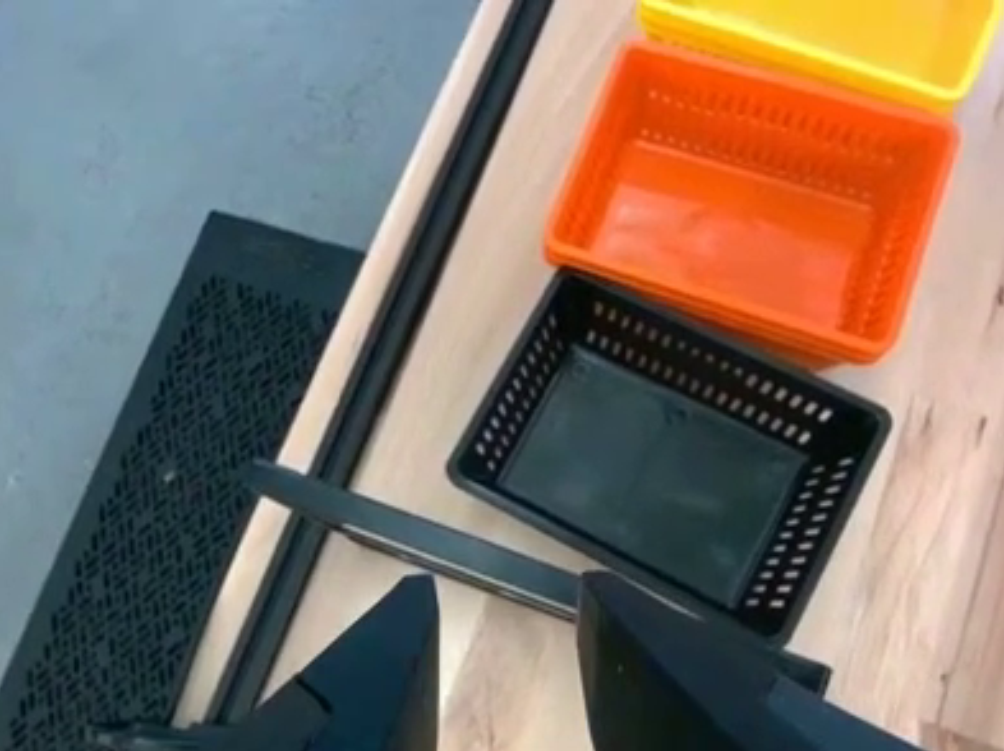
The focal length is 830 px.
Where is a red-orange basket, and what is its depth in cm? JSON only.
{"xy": [754, 187], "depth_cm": 42.5}
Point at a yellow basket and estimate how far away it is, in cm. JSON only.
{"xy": [900, 49], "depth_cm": 38.8}
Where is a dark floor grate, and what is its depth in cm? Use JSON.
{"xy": [118, 622], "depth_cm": 75.8}
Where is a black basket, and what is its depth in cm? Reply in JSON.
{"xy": [680, 455], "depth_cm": 40.8}
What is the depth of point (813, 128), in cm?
38.8
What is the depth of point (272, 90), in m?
1.566
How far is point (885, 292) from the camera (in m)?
0.362
